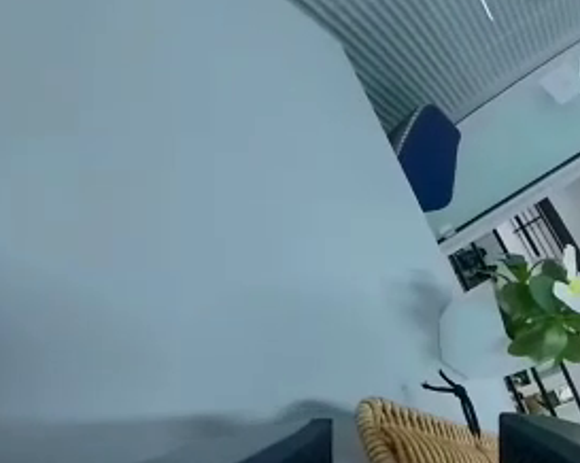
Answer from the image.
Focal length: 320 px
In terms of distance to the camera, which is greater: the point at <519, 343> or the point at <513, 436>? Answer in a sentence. It would be the point at <519, 343>.
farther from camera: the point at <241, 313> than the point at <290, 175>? No.
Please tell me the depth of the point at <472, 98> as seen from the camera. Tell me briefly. 82.9 cm from the camera.
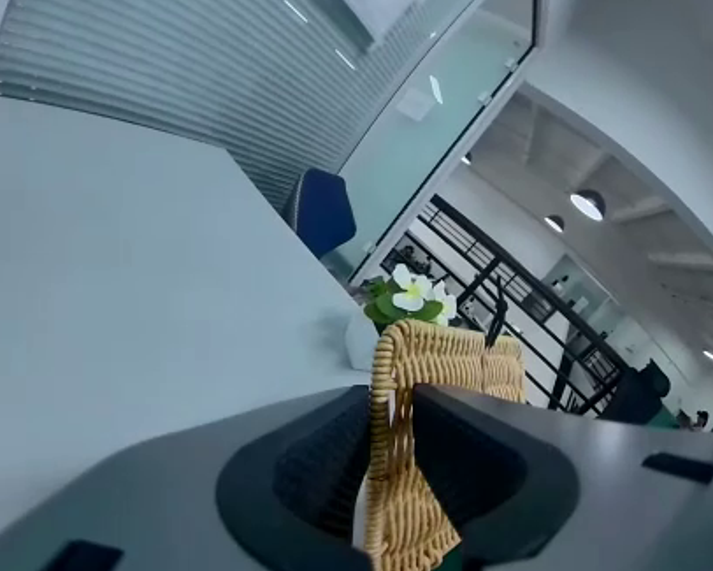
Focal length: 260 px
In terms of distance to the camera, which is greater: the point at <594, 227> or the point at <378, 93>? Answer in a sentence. It would be the point at <594, 227>.
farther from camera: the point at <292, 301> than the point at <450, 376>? Yes.
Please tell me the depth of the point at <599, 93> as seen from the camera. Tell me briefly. 114.4 cm from the camera.
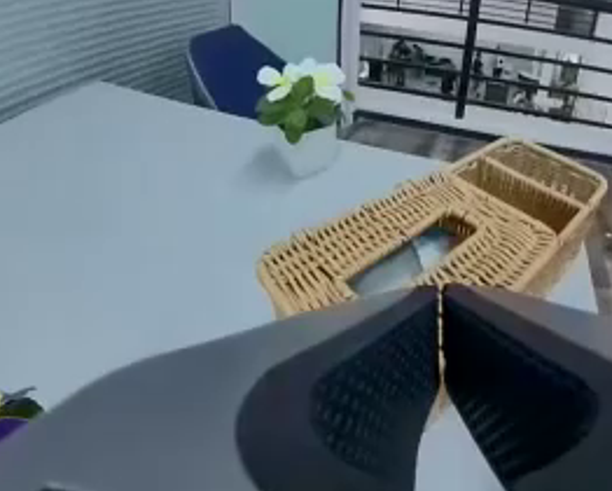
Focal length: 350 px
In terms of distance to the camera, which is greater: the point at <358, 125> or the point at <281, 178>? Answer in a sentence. It would be the point at <358, 125>.
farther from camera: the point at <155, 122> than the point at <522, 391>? Yes.
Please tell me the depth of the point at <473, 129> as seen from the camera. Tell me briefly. 200.1 cm from the camera.
